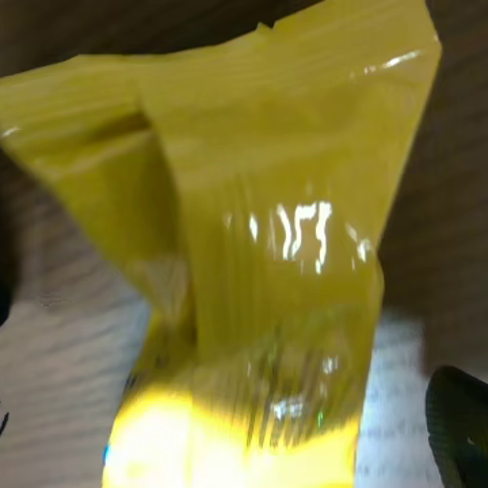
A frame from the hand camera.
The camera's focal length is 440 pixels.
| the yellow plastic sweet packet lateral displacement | 0.2 cm right |
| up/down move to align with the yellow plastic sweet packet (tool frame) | 5.8 cm up |
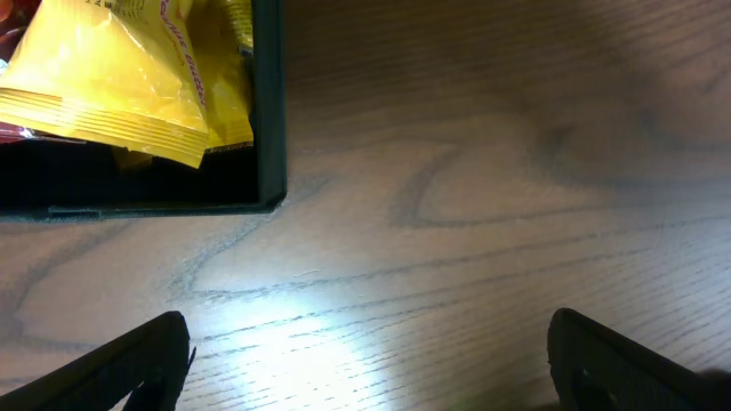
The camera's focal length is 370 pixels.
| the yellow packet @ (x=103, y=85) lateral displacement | 7.9 cm left |
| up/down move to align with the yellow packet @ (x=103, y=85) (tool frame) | 5.8 cm up |
